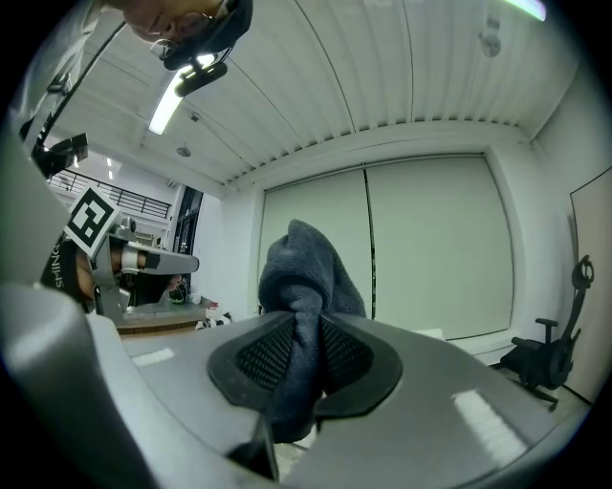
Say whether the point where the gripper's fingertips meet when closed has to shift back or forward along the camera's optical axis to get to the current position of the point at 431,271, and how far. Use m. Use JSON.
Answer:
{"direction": "forward", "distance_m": 1.037}

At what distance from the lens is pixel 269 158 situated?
6.470 ft

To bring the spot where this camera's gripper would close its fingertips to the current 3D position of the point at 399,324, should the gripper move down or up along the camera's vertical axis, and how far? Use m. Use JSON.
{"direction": "down", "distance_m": 0.778}

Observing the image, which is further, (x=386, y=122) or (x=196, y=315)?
(x=196, y=315)

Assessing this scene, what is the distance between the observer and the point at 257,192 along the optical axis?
2.273 metres

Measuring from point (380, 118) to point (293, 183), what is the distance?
148.1 cm

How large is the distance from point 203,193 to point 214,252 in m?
2.235

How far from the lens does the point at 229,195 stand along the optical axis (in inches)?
103.88

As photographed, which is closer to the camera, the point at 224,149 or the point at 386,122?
the point at 386,122

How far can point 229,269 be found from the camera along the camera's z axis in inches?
86.41

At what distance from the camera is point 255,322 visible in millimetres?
80

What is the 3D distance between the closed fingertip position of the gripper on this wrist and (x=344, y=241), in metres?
1.573

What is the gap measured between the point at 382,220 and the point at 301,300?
1613 millimetres

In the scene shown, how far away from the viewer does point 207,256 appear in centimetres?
261.1

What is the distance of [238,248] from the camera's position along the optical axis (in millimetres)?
2169

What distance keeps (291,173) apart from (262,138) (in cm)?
63.5

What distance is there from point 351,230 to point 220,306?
247.3 cm

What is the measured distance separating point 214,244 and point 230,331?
3.116 metres

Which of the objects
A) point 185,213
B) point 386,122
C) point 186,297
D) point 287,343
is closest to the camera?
point 287,343

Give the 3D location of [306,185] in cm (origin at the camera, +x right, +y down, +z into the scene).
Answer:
(-5.6, -82.0, 203.0)

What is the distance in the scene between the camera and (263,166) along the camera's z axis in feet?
6.981

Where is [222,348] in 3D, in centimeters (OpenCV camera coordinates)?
(-3.8, 4.6, 4.7)

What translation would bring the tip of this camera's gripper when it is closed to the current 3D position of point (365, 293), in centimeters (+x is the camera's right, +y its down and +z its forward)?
(59.1, 50.0, 130.2)

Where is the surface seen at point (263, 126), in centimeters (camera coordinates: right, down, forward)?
(-56.1, -137.8, 140.5)

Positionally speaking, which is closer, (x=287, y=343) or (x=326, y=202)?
(x=287, y=343)

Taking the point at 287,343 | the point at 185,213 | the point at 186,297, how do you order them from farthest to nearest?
the point at 185,213 → the point at 186,297 → the point at 287,343

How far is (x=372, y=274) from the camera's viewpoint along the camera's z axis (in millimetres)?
1418
